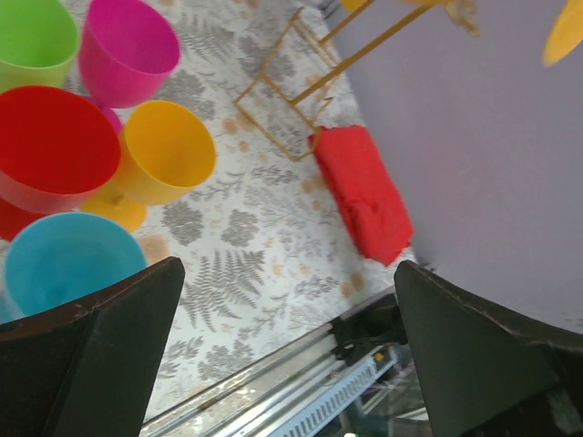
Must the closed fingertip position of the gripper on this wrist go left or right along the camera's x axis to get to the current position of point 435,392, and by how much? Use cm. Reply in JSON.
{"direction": "right", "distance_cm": 4.8}

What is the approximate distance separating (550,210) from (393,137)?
380 mm

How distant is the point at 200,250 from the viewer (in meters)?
0.478

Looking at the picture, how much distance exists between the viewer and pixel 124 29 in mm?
348

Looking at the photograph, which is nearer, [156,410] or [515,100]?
[156,410]

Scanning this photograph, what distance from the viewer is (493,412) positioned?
7.9cm

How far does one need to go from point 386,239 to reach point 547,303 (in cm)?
36.2

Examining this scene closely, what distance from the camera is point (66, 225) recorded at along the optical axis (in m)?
0.242

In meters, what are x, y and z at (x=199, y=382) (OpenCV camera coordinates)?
(-0.113, 0.191, 0.421)

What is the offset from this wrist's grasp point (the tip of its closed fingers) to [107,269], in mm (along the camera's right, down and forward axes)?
(-141, 17, 124)

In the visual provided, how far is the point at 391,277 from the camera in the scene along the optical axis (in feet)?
2.473

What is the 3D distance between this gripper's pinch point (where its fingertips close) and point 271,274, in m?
0.401

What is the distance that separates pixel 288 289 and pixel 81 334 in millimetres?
485

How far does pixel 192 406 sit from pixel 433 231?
26.79 inches

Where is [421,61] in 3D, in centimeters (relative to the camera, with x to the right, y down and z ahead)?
(29.7, -37.7, 81.8)

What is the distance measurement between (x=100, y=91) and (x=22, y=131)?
8.6 centimetres

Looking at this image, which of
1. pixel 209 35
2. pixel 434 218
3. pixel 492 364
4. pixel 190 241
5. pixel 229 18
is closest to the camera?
pixel 492 364

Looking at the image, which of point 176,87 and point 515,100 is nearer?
point 176,87

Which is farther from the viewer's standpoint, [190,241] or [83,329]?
[190,241]

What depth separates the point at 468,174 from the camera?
0.791 metres

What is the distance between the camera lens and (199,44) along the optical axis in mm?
593

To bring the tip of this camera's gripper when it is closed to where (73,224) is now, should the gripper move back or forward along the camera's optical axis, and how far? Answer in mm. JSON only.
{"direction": "forward", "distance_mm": 94}

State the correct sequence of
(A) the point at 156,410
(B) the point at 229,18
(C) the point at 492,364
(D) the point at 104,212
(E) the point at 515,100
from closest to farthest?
(C) the point at 492,364 → (A) the point at 156,410 → (D) the point at 104,212 → (B) the point at 229,18 → (E) the point at 515,100

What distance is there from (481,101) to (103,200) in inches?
29.35

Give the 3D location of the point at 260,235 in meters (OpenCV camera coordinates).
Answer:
(-0.051, 0.019, 0.554)

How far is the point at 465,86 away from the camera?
76.3 centimetres

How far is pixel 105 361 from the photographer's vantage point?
0.091 m
